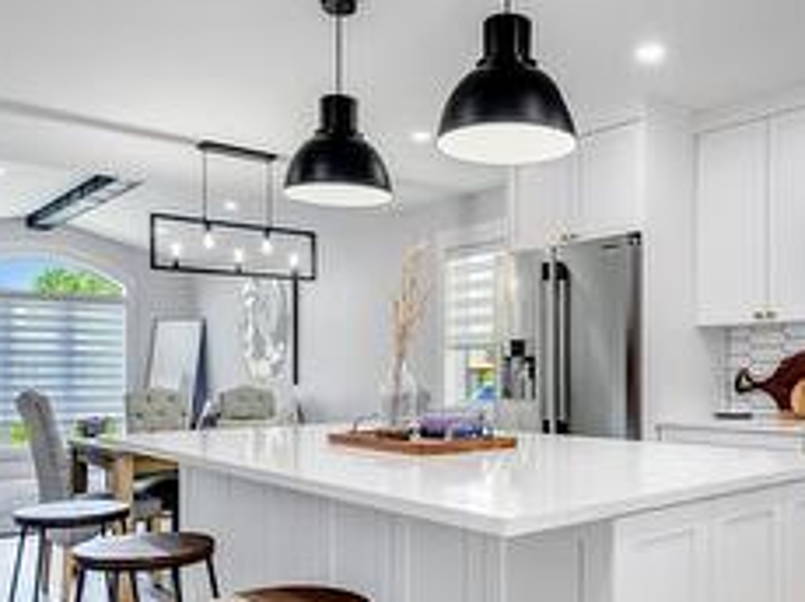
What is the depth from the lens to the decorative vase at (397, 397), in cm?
260.7
